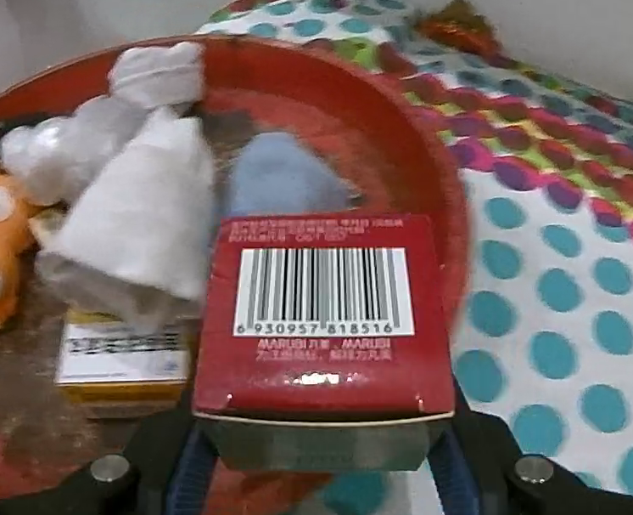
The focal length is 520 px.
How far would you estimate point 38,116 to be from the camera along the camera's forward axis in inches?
10.98

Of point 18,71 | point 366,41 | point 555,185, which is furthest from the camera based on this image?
point 18,71

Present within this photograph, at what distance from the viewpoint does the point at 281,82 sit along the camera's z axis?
33.3 cm

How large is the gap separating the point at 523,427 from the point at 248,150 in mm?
170

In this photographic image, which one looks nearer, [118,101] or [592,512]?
[592,512]

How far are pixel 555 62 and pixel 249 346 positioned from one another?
15.58 inches

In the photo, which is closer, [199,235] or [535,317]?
[199,235]

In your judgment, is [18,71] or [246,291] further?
[18,71]

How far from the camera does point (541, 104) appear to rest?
1.125 feet

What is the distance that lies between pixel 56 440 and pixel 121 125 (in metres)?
0.14

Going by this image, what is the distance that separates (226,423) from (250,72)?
299 mm

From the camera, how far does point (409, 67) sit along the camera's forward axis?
0.37 m

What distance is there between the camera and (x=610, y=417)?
19.0 cm

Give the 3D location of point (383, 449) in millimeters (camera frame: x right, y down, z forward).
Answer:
(13, 36, 93)

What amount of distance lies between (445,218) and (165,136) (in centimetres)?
12.1

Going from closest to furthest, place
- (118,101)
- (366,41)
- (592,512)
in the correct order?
1. (592,512)
2. (118,101)
3. (366,41)

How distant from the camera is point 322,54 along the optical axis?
0.31 meters

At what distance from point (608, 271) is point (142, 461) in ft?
0.81

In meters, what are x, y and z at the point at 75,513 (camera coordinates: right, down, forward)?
(-0.034, 0.037, 0.062)

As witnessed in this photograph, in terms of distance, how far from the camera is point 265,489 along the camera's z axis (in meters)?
0.14

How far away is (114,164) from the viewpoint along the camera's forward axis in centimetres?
17.6

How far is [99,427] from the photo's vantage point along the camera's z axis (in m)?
0.19

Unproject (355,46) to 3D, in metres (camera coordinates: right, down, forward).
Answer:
(0.028, -0.153, 0.357)
